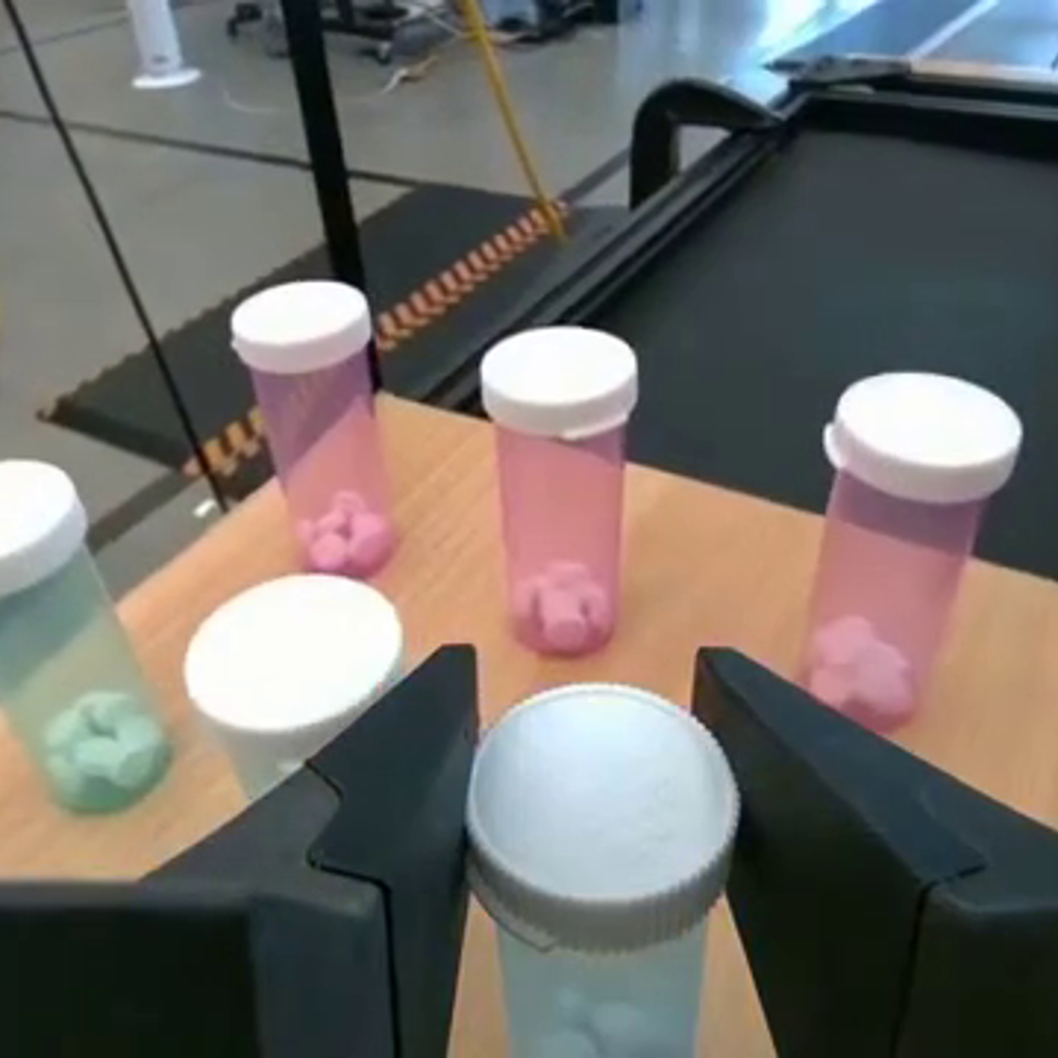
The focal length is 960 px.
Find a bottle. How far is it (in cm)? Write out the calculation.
Location: (598, 839)
Edge pixels: (468, 869), (727, 869)
Size in pixels = 727 - 468 = 259 px
Physical size ≈ 2.3 cm
Depth = focal length · physical size / size in pixels = 960 · 2.3 / 259 = 8.5 cm
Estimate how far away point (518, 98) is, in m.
3.41
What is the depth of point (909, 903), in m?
0.06
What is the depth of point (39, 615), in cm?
14.4
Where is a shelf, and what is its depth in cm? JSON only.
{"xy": [1033, 662], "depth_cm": 18.5}
